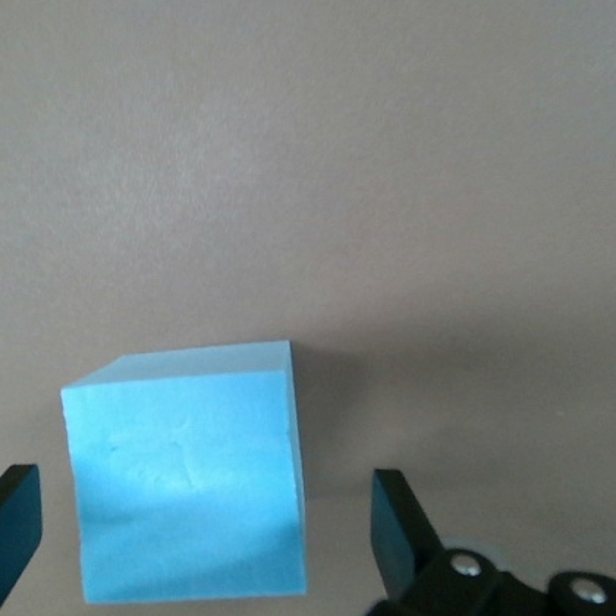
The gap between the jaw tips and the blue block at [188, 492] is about 1.8 centimeters.
